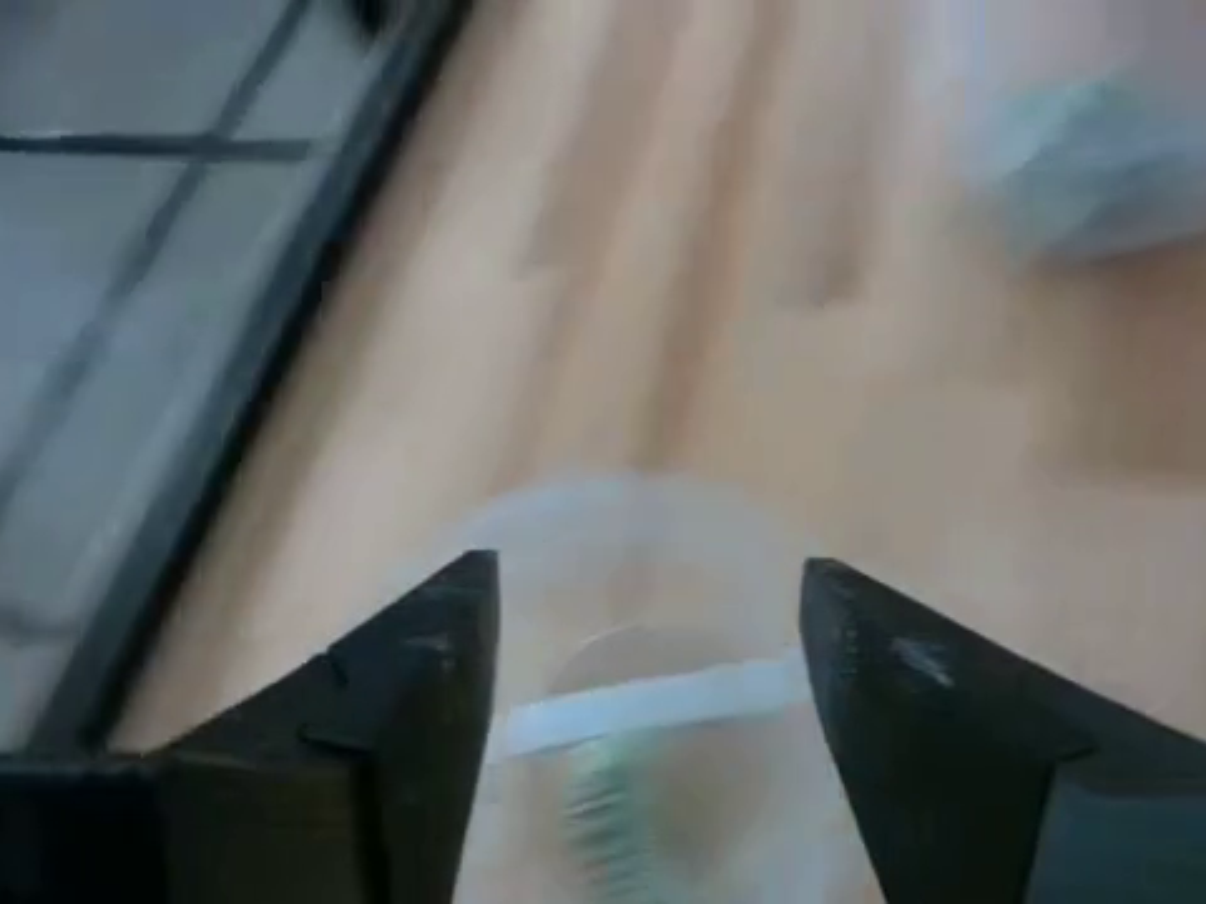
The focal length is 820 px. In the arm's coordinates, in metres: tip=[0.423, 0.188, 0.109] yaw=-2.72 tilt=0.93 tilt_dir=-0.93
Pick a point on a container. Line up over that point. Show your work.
Container: at (1149, 104)
Spot straight below the gripper: (757, 762)
Error right in the picture ≈ 0.121 m
Error up in the picture ≈ 0.144 m
Picture right, in the arm's axes = (cos(yaw), sin(yaw)) = (cos(-2.72), sin(-2.72)) = (-0.912, -0.409)
Picture up, in the arm's axes = (-sin(yaw), cos(yaw)) = (0.409, -0.912)
Move = error right * picture right + error up * picture up = 0.121 * (-0.912, -0.409) + 0.144 * (0.409, -0.912) = (-0.051, -0.181) m
Goal = tip + move = (0.423, 0.188) + (-0.051, -0.181) = (0.372, 0.007) m
Length of the move = sqrt((-0.051)^2 + (-0.181)^2) = 0.188 m
Already lined up (within 0.02 m)? 0.188 >= 0.02, so no
